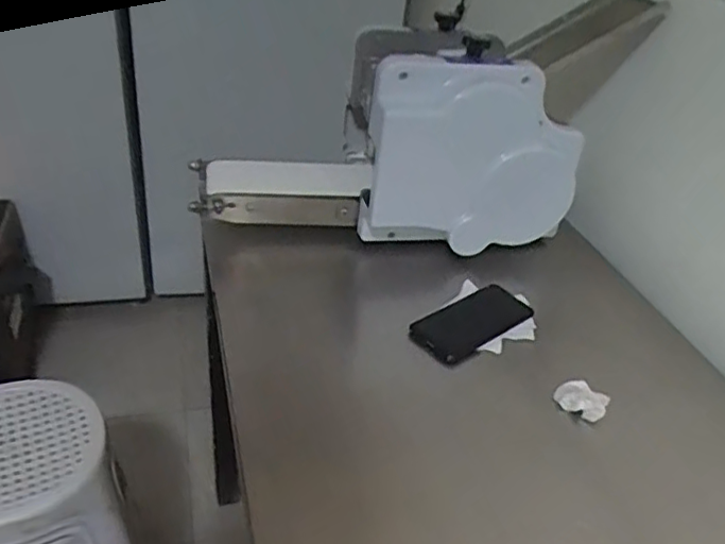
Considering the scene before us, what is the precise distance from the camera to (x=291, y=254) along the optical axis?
98.6cm

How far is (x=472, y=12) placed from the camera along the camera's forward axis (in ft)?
4.233

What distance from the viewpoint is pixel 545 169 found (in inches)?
36.23

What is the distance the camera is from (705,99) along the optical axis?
0.924m

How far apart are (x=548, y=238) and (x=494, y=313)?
0.650ft

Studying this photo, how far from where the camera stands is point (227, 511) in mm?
1511

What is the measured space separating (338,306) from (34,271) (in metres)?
1.185

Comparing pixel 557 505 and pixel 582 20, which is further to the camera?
pixel 582 20

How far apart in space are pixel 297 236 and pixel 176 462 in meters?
0.867

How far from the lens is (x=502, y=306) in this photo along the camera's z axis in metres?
0.876

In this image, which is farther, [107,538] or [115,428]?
[115,428]

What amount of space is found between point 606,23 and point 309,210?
49.1 cm

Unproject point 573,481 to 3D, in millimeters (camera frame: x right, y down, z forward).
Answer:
(224, 222, 700)

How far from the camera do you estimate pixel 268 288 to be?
3.372 ft

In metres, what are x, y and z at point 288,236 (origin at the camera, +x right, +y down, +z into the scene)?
(-0.109, -0.052, 0.968)

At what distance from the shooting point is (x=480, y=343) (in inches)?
32.41

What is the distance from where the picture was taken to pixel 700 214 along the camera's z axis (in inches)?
37.84

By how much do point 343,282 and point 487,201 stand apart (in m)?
0.252

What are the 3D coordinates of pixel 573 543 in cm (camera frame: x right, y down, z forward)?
(21.0, 27.0, 65.6)

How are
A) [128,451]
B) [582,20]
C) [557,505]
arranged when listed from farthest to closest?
[128,451] > [582,20] > [557,505]

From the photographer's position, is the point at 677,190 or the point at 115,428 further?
the point at 115,428

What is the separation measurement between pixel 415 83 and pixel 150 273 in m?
1.235

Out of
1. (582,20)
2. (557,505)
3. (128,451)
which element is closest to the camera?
(557,505)
